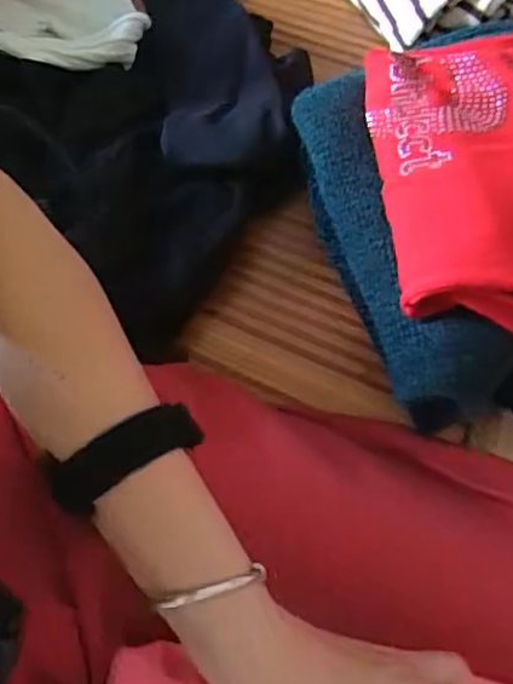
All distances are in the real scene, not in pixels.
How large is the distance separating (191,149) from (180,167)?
0.018m

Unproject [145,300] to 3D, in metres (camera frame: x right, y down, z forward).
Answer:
(-0.085, -0.033, 0.525)

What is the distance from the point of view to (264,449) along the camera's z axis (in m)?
0.443

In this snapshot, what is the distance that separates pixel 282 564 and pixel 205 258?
233mm

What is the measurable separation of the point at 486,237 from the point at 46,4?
0.479 metres

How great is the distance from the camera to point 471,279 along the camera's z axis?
0.382 metres

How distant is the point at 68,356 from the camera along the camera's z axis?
0.302m

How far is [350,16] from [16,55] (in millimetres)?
324

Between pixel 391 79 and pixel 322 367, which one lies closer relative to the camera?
pixel 391 79

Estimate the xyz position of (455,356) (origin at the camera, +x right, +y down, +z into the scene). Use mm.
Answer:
(123, 8, 419)

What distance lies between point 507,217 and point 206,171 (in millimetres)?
254

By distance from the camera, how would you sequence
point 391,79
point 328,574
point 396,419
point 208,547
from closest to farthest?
point 208,547, point 328,574, point 391,79, point 396,419

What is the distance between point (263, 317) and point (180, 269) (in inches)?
3.16

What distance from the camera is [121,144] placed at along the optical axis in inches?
21.50

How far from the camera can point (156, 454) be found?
302 millimetres

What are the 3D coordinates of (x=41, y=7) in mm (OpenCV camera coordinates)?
(-203, -315, 614)

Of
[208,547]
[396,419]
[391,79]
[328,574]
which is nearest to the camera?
[208,547]

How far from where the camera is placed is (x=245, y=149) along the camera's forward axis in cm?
54.7

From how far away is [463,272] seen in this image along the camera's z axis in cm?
38.3

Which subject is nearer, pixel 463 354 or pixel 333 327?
pixel 463 354

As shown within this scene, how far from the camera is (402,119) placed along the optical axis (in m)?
0.442

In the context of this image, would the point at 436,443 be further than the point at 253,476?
Yes

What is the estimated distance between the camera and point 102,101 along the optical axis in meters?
0.565
